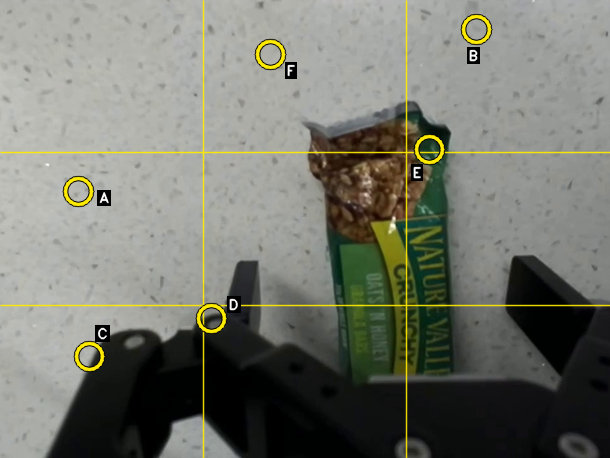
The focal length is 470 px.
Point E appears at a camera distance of 163mm.
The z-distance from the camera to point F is 174mm.
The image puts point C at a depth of 200mm.
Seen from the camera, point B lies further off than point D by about 50mm.
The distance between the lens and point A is 190mm.
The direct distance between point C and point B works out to 202mm.
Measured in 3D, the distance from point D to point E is 96mm.
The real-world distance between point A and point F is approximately 96mm.
